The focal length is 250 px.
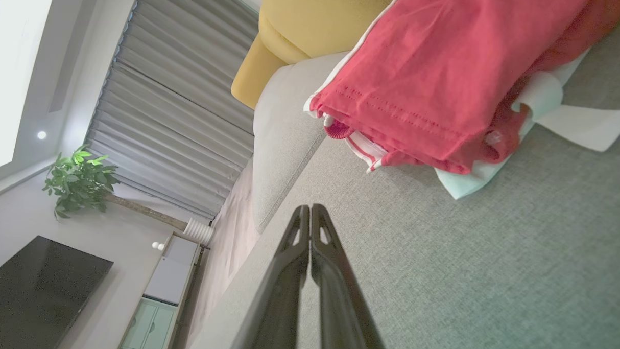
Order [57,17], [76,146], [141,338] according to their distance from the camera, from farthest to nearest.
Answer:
[76,146] > [57,17] > [141,338]

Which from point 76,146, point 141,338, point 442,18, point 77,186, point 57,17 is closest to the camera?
point 442,18

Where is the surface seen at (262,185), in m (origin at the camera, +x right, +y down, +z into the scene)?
(-0.137, 0.031, 0.723)

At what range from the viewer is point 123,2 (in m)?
2.81

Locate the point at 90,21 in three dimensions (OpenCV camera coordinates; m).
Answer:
(-2.434, -1.697, 2.764)

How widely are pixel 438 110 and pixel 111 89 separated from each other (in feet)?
13.38

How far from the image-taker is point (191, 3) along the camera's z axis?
2974 mm

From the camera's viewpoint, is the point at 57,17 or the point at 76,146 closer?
the point at 57,17

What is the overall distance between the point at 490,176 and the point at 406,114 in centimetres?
6.0

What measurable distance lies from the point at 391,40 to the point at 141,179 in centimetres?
423.3

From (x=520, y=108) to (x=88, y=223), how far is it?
12.150 feet

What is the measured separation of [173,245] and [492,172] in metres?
3.13

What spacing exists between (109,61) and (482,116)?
4014mm

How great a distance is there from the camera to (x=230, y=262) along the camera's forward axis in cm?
196.6

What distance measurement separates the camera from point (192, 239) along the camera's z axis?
2943 millimetres

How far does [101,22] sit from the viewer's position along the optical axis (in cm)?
283.8

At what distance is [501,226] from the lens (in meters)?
0.13

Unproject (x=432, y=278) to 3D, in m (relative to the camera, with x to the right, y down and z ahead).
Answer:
(0.073, 0.063, 0.147)

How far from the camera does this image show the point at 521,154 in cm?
14.1

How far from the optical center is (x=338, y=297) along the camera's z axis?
63mm

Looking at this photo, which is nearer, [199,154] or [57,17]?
[57,17]

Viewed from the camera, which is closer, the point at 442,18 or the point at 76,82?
the point at 442,18

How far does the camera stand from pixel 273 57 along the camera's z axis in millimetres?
2516
